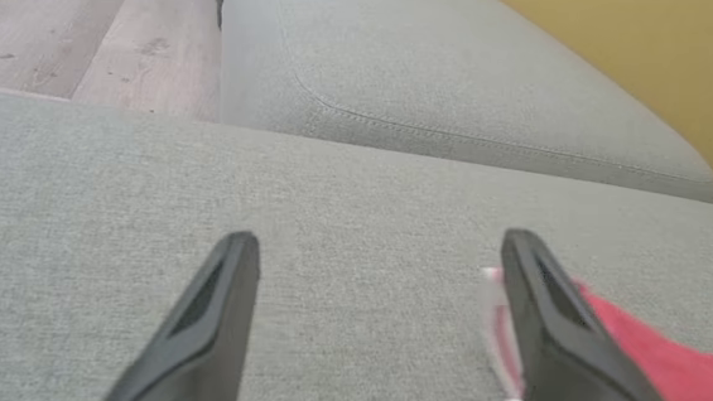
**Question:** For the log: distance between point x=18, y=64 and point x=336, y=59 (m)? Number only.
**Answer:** 0.856

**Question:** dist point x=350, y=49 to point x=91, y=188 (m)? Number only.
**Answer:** 0.429

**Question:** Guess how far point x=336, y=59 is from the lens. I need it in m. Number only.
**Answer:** 0.637

